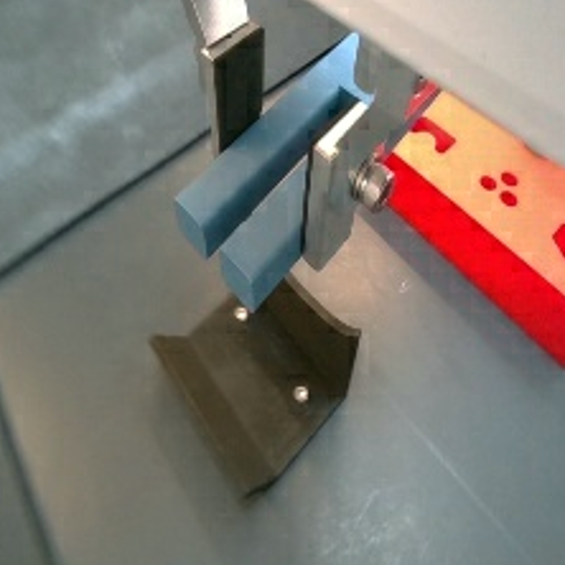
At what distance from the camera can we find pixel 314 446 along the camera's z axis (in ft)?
1.010

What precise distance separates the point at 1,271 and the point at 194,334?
0.213 m

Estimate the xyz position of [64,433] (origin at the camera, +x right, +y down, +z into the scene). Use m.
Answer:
(-0.175, 0.092, 0.310)

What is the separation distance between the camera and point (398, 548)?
0.277 meters

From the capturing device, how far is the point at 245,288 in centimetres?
13.5

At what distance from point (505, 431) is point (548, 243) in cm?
12.1

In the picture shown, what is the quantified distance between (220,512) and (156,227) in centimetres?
22.7

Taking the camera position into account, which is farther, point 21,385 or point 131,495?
point 21,385

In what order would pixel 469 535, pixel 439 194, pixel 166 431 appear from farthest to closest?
pixel 439 194
pixel 166 431
pixel 469 535

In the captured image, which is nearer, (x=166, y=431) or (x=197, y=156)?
(x=166, y=431)

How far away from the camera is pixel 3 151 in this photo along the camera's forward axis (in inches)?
14.88

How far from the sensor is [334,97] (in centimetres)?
16.8

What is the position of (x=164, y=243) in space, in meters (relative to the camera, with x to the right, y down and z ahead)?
(-0.121, -0.030, 0.400)

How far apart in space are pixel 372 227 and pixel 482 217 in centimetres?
10.1

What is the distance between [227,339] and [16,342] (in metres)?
0.195

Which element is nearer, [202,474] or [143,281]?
[202,474]

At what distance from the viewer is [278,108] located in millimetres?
164

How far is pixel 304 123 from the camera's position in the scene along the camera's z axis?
161 mm

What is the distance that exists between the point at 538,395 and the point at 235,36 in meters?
0.320

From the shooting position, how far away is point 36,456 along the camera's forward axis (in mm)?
301

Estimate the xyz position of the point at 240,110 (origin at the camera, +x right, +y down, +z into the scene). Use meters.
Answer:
(-0.016, -0.050, 0.152)

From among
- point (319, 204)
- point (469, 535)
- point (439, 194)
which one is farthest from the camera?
point (439, 194)

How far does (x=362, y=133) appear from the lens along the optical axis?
0.380 ft
